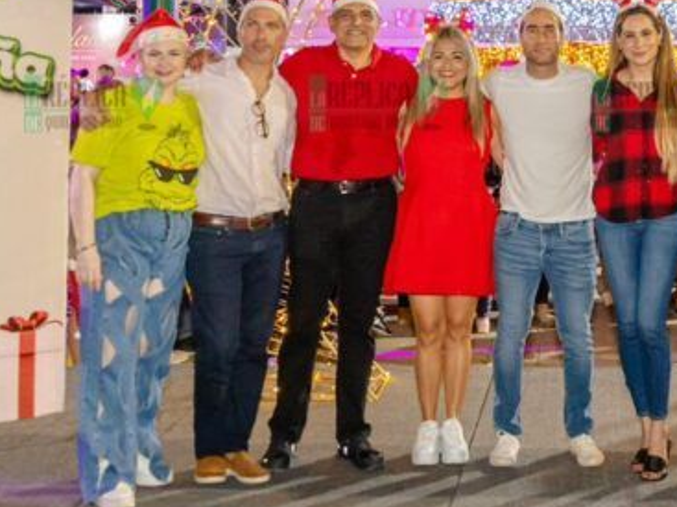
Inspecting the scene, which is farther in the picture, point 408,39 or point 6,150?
point 408,39

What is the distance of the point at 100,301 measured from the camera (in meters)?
5.47

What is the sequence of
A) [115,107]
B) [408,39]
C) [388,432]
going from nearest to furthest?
[115,107] → [388,432] → [408,39]

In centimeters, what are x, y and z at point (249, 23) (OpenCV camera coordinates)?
(-33, -86, 572)

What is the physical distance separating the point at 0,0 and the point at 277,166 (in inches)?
68.9

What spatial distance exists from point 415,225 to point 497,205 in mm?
649

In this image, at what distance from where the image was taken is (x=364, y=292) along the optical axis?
5933 millimetres

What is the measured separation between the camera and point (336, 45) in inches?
231

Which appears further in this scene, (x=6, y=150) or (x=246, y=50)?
(x=6, y=150)

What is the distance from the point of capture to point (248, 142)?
574cm

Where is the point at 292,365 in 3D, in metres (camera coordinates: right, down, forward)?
(-0.17, 0.43, 6.01)

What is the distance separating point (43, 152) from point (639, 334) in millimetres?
2805

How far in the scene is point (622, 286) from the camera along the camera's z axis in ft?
18.8

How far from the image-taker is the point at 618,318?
5887 mm

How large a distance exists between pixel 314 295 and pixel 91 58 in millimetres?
23326

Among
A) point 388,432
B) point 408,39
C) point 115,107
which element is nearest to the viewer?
point 115,107

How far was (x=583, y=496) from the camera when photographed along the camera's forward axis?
5.39 metres

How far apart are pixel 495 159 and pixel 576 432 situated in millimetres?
1105

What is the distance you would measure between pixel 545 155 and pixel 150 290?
60.1 inches

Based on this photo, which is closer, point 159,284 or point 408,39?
point 159,284

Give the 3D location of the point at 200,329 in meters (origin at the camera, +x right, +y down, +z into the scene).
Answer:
(-0.50, 0.27, 5.83)

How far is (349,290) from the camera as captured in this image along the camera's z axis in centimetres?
594

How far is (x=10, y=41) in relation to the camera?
22.4 feet
